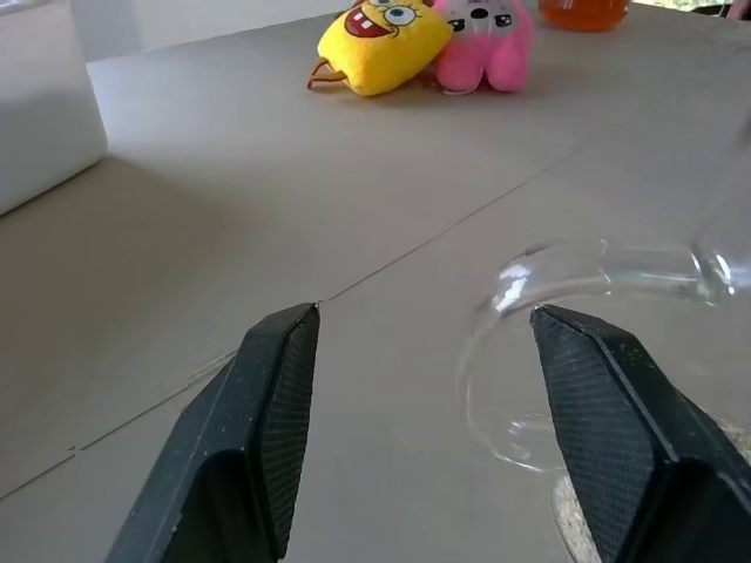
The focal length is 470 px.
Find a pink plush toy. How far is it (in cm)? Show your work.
Pixel: (491, 41)
Edges: (447, 46), (530, 46)
Size in pixels = 530 - 447 = 83 px
Real size ≈ 6.6 cm
Distance = focal length · real size / size in pixels = 470 · 6.6 / 83 = 37.4 cm
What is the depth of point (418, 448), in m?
0.146
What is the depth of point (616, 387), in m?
0.067
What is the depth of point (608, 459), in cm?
6.8
